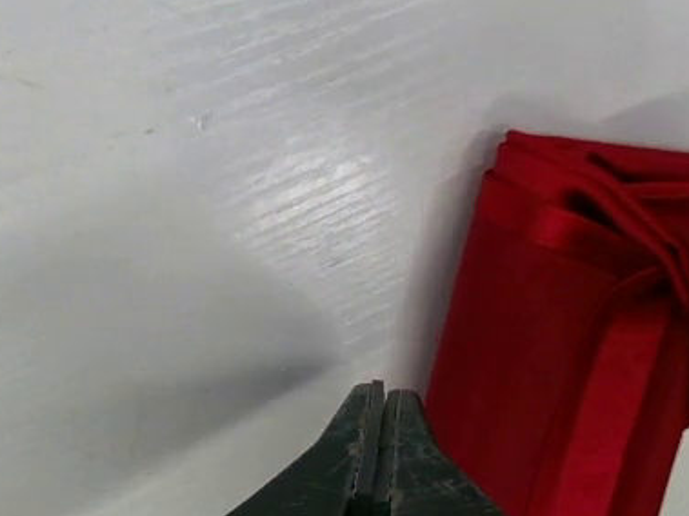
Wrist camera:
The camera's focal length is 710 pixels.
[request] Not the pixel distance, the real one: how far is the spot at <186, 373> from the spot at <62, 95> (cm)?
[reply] 5.9 centimeters
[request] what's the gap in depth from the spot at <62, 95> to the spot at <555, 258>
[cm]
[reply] 2.8 centimeters
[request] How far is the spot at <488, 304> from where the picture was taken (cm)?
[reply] 16.3 centimeters
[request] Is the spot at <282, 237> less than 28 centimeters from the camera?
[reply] yes
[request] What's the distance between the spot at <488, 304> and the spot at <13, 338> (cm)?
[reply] 9.9 centimeters
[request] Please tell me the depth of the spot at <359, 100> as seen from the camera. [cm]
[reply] 14.9 centimeters
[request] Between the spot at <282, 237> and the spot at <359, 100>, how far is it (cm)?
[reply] 3.2 centimeters
